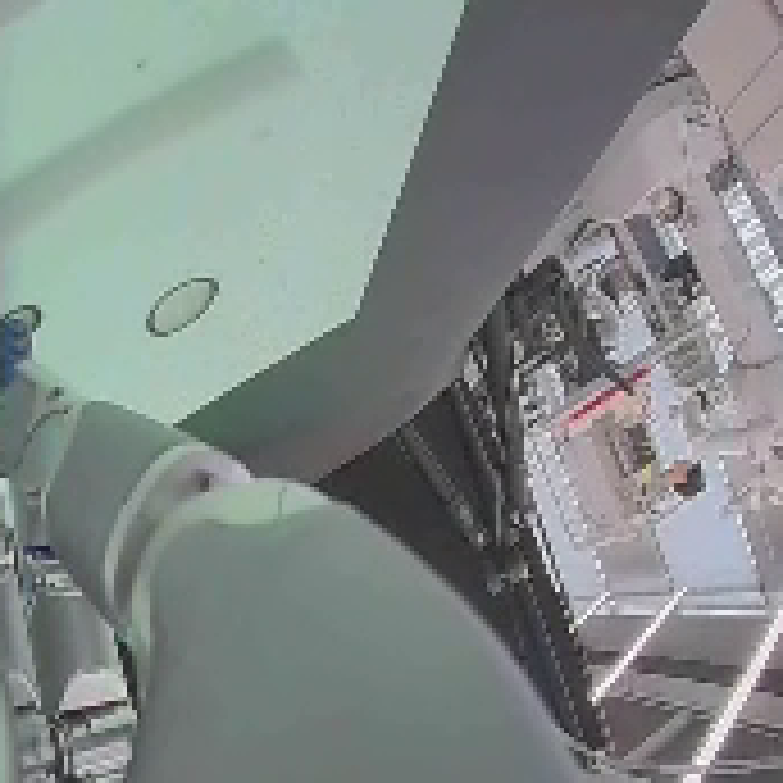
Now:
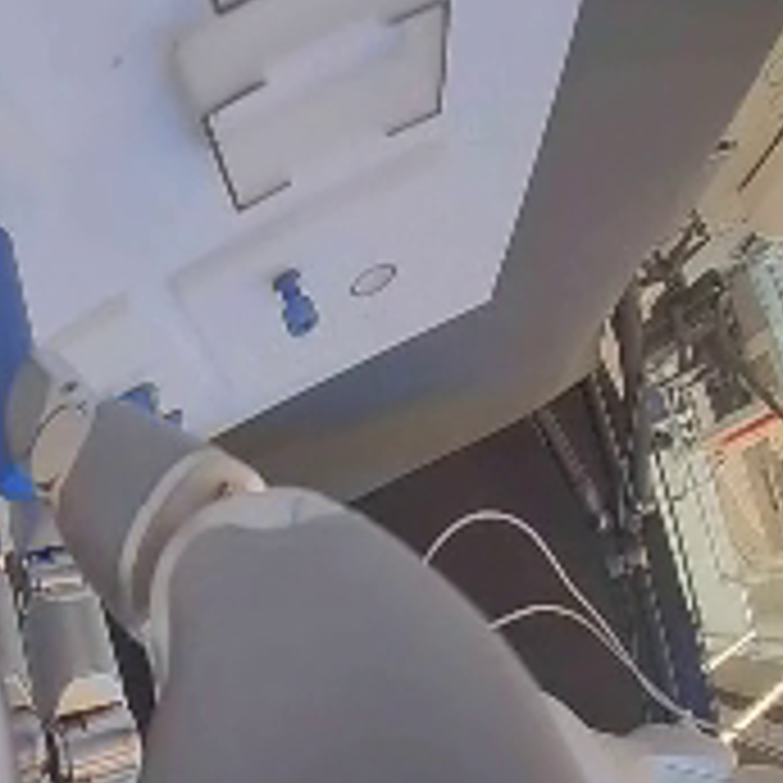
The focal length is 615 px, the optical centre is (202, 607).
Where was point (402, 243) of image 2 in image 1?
[235, 248]
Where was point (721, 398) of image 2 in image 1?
[565, 379]
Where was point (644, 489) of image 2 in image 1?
[519, 500]
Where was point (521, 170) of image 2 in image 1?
[417, 123]
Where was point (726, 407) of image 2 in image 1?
[570, 387]
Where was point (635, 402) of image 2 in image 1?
[505, 407]
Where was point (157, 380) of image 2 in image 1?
out of view
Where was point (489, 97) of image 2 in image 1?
out of view
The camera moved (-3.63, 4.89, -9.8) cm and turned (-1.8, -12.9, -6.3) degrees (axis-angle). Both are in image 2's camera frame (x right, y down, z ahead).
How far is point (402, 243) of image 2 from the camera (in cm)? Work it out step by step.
In image 1: (235, 248)
Lens distortion: too large to triangulate
Depth ≈ 24.6 cm
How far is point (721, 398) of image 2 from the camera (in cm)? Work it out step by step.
In image 1: (565, 379)
Lens distortion: too large to triangulate
Depth ≈ 237.6 cm
